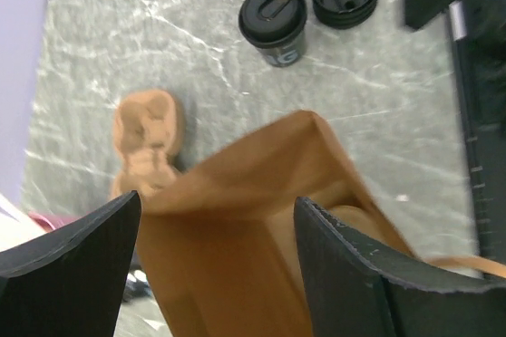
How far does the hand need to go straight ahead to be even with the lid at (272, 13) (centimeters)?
To be level with the lid at (272, 13), the gripper must still advance 34.1 centimeters.
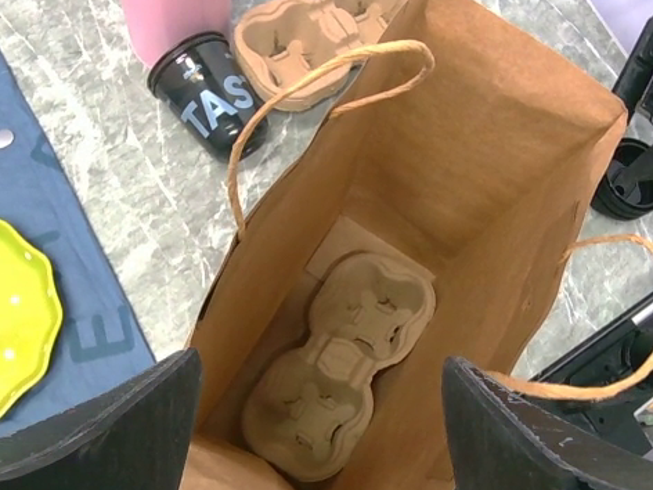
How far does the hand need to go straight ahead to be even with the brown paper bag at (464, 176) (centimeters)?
To be level with the brown paper bag at (464, 176), the gripper must still advance 23.8 centimeters.
